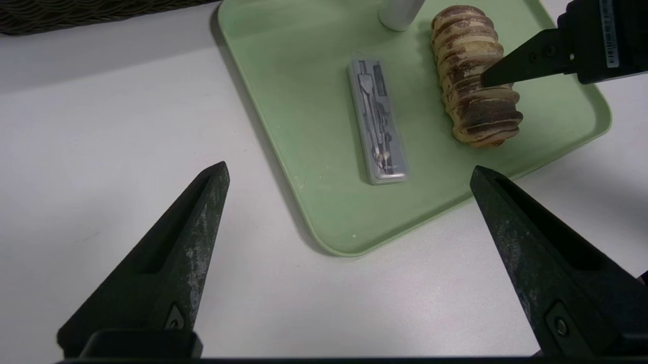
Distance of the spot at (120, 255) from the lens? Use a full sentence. Seen from the camera, the spot at (120, 255) lies at a depth of 232 millimeters.
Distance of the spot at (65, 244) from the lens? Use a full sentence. Seen from the camera, the spot at (65, 244) lies at a depth of 226 millimeters.
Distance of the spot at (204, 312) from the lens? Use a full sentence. Seen from the camera, the spot at (204, 312) lies at a depth of 233 millimeters.
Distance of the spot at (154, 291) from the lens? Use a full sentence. Seen from the camera, the spot at (154, 291) lies at a depth of 68 millimeters.
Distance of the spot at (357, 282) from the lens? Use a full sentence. Seen from the camera, the spot at (357, 282) lies at a depth of 263 millimeters.
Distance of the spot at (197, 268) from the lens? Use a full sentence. Seen from the camera, the spot at (197, 268) lies at a depth of 90 millimeters.
